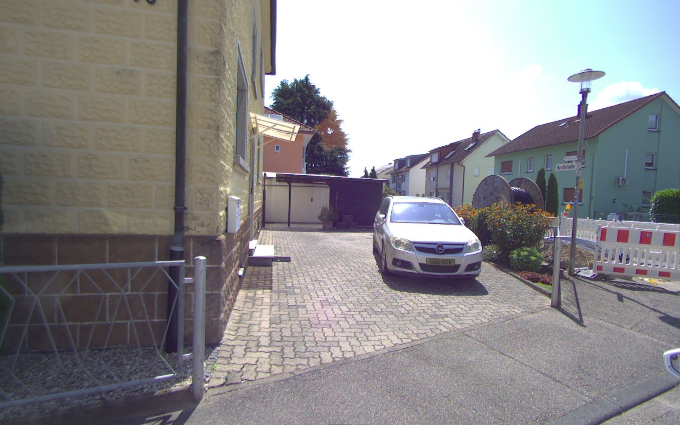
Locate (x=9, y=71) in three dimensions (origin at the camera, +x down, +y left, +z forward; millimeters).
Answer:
(-1110, 2688, 2811)

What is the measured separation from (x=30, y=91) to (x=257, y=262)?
448 centimetres

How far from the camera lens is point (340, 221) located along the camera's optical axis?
15832mm

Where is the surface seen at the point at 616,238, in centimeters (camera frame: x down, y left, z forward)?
(48, -578, 737)

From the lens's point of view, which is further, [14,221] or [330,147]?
[330,147]

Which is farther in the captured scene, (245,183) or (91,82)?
(245,183)

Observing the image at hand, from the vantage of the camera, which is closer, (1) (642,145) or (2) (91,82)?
(2) (91,82)

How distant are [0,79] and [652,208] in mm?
24353

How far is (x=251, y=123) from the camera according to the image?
24.9 feet

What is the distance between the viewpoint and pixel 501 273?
674 centimetres

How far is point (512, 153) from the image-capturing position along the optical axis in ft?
110

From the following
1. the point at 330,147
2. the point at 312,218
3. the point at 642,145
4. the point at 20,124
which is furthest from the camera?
the point at 330,147

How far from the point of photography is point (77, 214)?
2982mm

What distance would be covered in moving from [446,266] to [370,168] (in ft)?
220

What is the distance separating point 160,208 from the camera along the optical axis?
122 inches

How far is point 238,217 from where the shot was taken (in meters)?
5.50

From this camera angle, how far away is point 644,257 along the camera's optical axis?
10027mm

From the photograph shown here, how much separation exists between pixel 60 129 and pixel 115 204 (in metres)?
0.72

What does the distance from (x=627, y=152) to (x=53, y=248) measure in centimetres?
3310

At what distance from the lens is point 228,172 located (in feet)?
14.2

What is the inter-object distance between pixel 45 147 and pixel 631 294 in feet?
26.8

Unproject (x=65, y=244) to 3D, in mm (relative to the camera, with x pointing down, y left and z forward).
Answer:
(240, 2314, 2910)

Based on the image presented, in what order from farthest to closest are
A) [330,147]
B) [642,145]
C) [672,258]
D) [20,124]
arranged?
[330,147] > [642,145] > [672,258] > [20,124]
